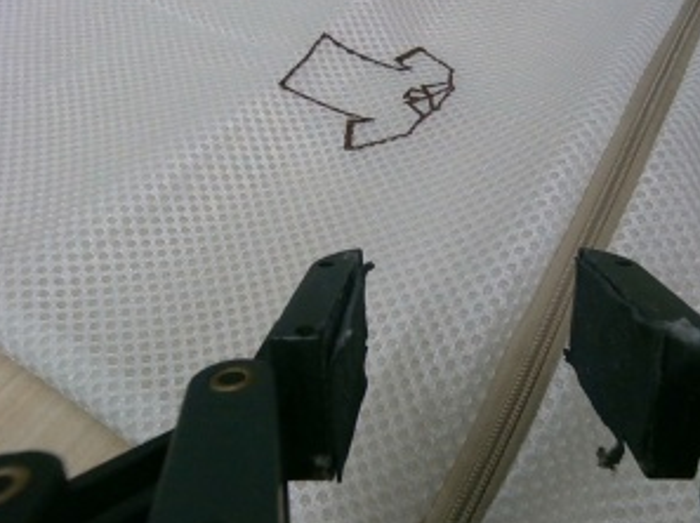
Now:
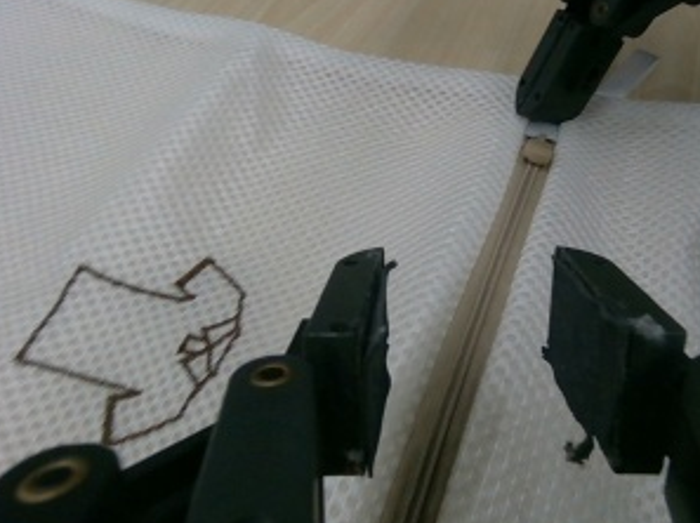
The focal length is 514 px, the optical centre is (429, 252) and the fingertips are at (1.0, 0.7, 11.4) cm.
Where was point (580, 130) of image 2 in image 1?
out of view
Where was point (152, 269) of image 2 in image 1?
[377, 46]
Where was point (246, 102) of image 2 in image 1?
out of view
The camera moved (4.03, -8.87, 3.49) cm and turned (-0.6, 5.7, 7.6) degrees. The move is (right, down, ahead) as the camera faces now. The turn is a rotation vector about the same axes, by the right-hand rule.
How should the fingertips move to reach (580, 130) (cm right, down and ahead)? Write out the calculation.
In image 1: out of view, so can't triangulate
Estimated depth ≈ 20.4 cm
Right of the camera = (x - centre x) × depth / focal length = (580 - 429) × 20.4 / 514 = 6.0 cm
Down from the camera = (y - centre y) × depth / focal length = (130 - 252) × 20.4 / 514 = -4.8 cm
From the fingertips = (right, down, depth) - fingertips = (6.0, -4.8, 20.4) - (1.0, 0.7, 11.4) = (5.0, -5.5, 9.0) cm
Between the fingers? no
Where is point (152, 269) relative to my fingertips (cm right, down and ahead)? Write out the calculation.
In image 1: (377, 46)
Lens distortion: small
With the camera's turn undone = (377, 46) rotated by (0.6, -5.7, -7.6) degrees = (296, 48)
Disparity in y = 48 - 269 = -221 px
Pixels from centre = 48 - 252 = -204 px
Depth = (focal length × move down - pixels from centre × move ahead) / disparity = (514 × (-8.87) - (-204) × 3.49) / (-221) = (-4559.18 - (-711.96)) / (-221) = -3847.22 / (-221) = 17.4 cm
Right of the camera = (x - centre x) × depth / focal length = (152 - 429) × 17.4 / 514 = -9.4 cm
Down from the camera = (y - centre y) × depth / focal length = (269 - 252) × 17.4 / 514 = 0.6 cm
From the fingertips = (right, down, depth) - fingertips = (-9.4, 0.6, 17.4) - (1.0, 0.7, 11.4) = (-10.4, -0.1, 6.0) cm
Between the fingers? no
